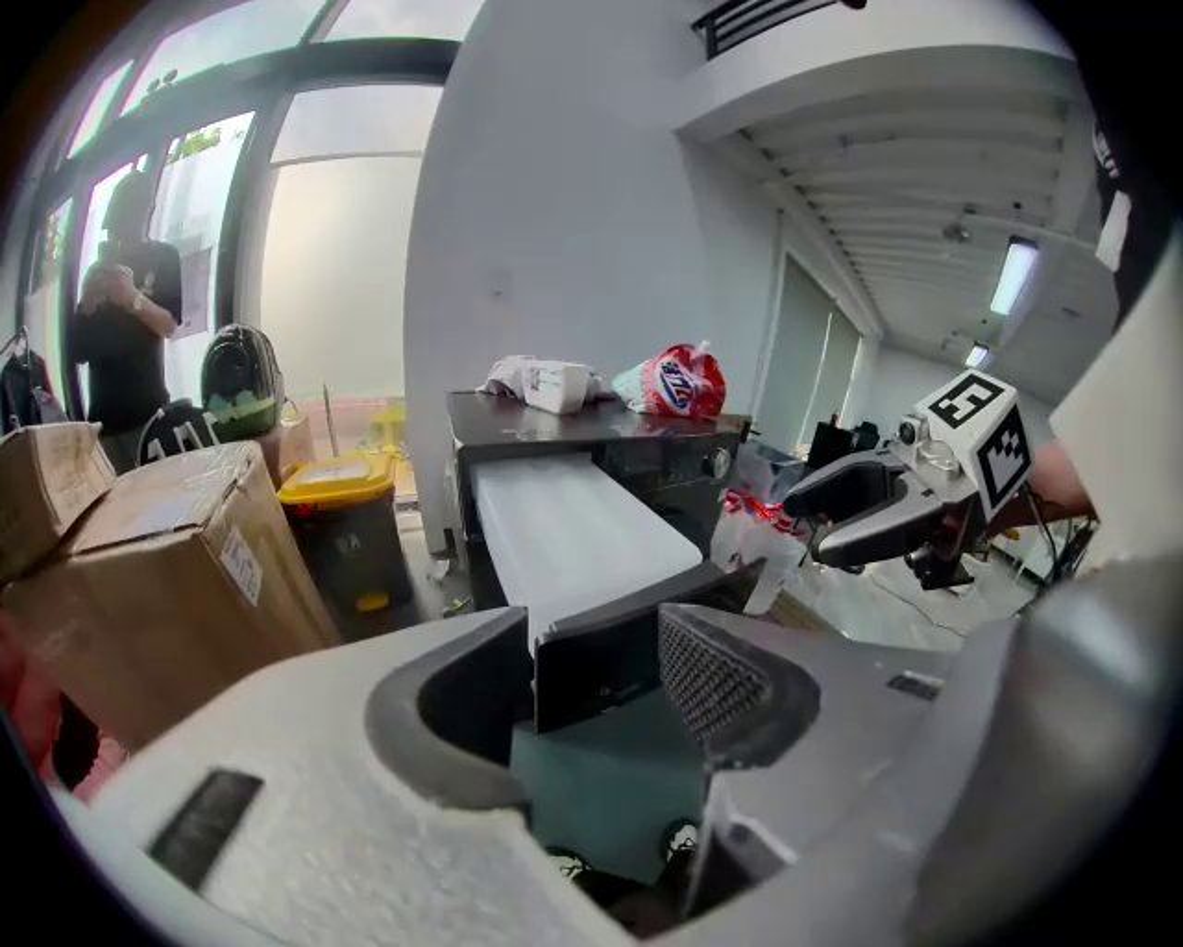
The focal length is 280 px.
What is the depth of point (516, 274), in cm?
98.4
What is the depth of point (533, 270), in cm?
100.5
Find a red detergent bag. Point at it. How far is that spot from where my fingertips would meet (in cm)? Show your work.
Where the fingertips would meet: at (609, 598), depth ~ 11.0 cm
Red detergent bag: at (679, 383), depth ~ 62.1 cm
Ahead = object depth - fingertip depth = 62.1 - 11.0 = 51.1 cm
Right of the fingertips ~ 20.0 cm
Down from the fingertips ~ -25.7 cm
Total distance = sqrt(ahead**2 + right**2 + down**2) = sqrt(51.1**2 + 20.0**2 + (-25.7)**2) = 60.6 cm
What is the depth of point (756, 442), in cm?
205.0
